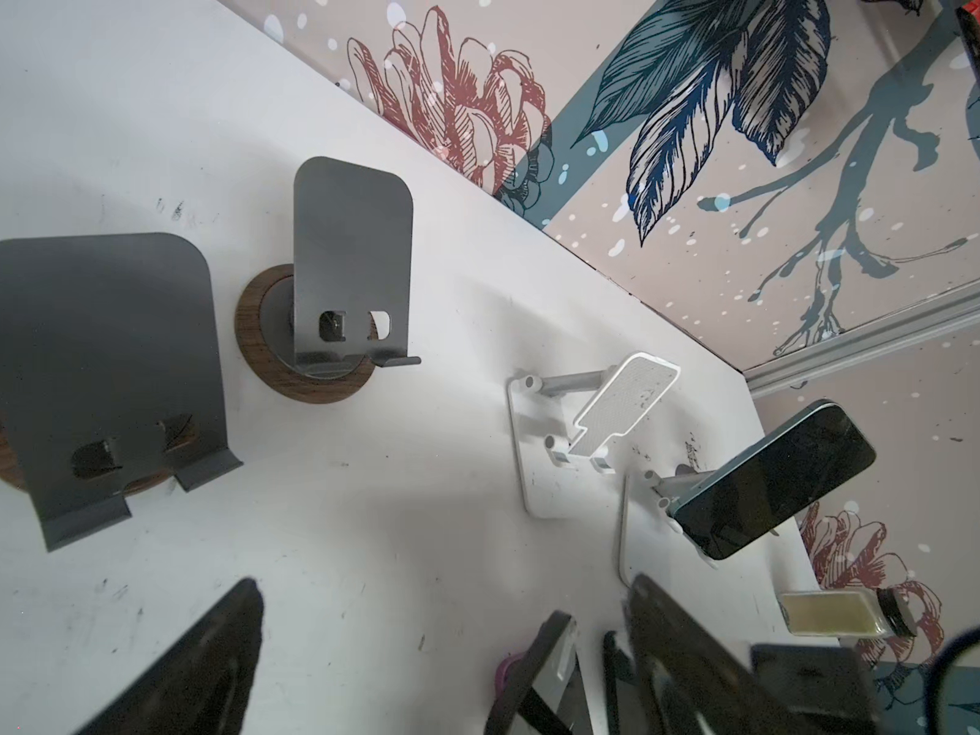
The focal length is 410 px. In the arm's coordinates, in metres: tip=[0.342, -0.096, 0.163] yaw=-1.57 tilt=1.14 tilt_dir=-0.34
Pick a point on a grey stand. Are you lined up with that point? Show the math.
Grey stand: pixel (352, 203)
Where the gripper would land, going straight down: (258, 616)
Error right in the image ≈ -0.017 m, ignoring height (the point only appears right of the landing spot because of the viewpoint)
Error up in the image ≈ 0.169 m
Image right, in the arm's axes = (cos(yaw), sin(yaw)) = (cos(-1.57), sin(-1.57)) = (0.001, -1.000)
Image up, in the arm's axes = (-sin(yaw), cos(yaw)) = (1.000, 0.001)
Move = error right × image right + error up × image up = -0.017 × (0.001, -1.000) + 0.169 × (1.000, 0.001) = (0.169, 0.017) m
Goal = tip + move = (0.342, -0.096) + (0.169, 0.017) = (0.511, -0.079) m
Length of the move = √(0.169² + 0.017²) = 0.170 m
Lined up (within 0.02 m)? 0.170 ≥ 0.02, so no
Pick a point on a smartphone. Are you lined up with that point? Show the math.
Smartphone: pixel (817, 450)
Where the gripper would land, going straight down: (258, 616)
Error right in the image ≈ 0.352 m
Error up in the image ≈ 0.103 m
Image right, in the arm's axes = (cos(yaw), sin(yaw)) = (cos(-1.57), sin(-1.57)) = (0.001, -1.000)
Image up, in the arm's axes = (-sin(yaw), cos(yaw)) = (1.000, 0.001)
Move = error right × image right + error up × image up = 0.352 × (0.001, -1.000) + 0.103 × (1.000, 0.001) = (0.103, -0.352) m
Goal = tip + move = (0.342, -0.096) + (0.103, -0.352) = (0.445, -0.448) m
Length of the move = √(0.103² + (-0.352)²) = 0.367 m
Lined up (within 0.02 m)? 0.367 ≥ 0.02, so no
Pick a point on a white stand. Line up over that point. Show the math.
White stand: pixel (576, 483)
Where the gripper would land, going straight down: (258, 616)
Error right in the image ≈ 0.256 m
Error up in the image ≈ 0.101 m
Image right, in the arm's axes = (cos(yaw), sin(yaw)) = (cos(-1.57), sin(-1.57)) = (0.001, -1.000)
Image up, in the arm's axes = (-sin(yaw), cos(yaw)) = (1.000, 0.001)
Move = error right × image right + error up × image up = 0.256 × (0.001, -1.000) + 0.101 × (1.000, 0.001) = (0.101, -0.256) m
Goal = tip + move = (0.342, -0.096) + (0.101, -0.256) = (0.443, -0.352) m
Length of the move = √(0.101² + (-0.256)²) = 0.275 m
Already lined up (within 0.02 m)? 0.275 ≥ 0.02, so no
